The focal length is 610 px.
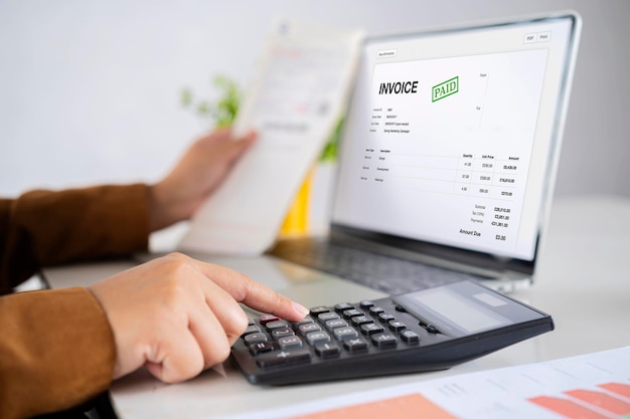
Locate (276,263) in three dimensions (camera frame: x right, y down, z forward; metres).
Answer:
(-0.05, 0.07, 0.78)

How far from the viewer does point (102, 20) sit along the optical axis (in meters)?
1.77

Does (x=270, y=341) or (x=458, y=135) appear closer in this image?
(x=270, y=341)

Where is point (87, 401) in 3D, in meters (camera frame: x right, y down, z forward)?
(-0.14, 0.12, 0.37)

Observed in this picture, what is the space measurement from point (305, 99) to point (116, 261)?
0.36m

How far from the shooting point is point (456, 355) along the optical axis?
42 centimetres

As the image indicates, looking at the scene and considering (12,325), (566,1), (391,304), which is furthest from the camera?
(566,1)

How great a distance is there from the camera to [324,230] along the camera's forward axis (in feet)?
3.39

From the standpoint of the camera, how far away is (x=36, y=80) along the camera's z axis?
171cm

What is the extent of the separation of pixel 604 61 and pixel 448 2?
66 cm

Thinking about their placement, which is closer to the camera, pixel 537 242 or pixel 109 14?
pixel 537 242

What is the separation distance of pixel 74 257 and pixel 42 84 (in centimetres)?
112

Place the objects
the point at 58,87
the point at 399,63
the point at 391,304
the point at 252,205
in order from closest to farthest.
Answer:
the point at 391,304, the point at 399,63, the point at 252,205, the point at 58,87

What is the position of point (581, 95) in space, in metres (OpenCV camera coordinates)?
(1.04, -0.45, 2.37)

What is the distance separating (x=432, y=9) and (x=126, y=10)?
1.08m

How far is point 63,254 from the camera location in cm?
77

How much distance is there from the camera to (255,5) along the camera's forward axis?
6.53ft

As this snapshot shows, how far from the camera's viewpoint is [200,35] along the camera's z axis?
75.7 inches

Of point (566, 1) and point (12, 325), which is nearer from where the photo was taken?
point (12, 325)

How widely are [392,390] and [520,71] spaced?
335 mm

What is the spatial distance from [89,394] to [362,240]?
0.49 meters

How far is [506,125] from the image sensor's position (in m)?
0.56

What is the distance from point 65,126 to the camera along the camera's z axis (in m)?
1.77
